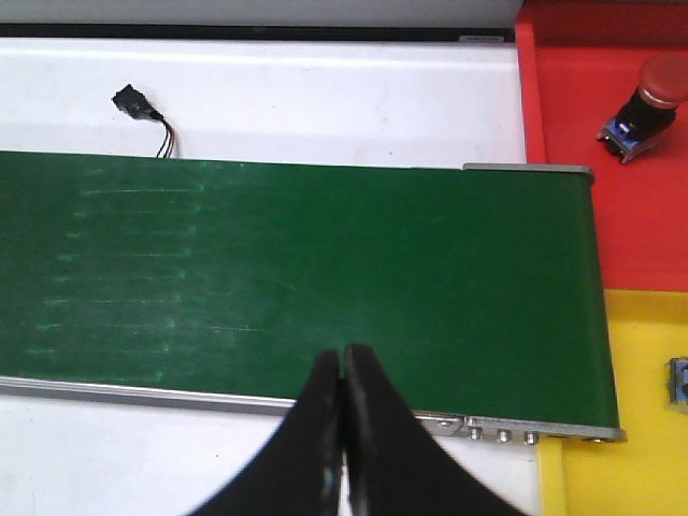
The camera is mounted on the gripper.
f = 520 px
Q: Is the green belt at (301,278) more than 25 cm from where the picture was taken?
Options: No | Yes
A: Yes
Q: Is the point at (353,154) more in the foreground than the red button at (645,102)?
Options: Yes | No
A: No
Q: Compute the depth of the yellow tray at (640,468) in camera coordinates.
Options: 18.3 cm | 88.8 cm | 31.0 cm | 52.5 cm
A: 31.0 cm
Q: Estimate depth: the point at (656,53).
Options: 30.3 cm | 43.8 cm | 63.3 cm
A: 43.8 cm
